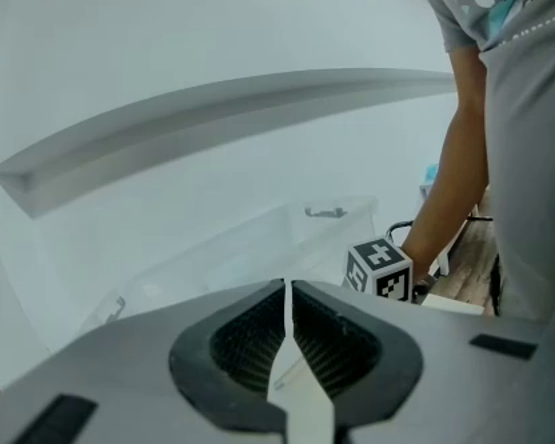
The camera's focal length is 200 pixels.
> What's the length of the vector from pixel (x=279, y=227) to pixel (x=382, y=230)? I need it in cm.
about 58.2 centimetres
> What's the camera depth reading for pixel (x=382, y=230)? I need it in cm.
about 99.6 centimetres
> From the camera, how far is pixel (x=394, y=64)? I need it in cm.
about 79.7 centimetres
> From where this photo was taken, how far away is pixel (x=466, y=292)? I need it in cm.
about 104.7 centimetres
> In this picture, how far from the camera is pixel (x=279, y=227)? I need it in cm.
about 78.5 centimetres
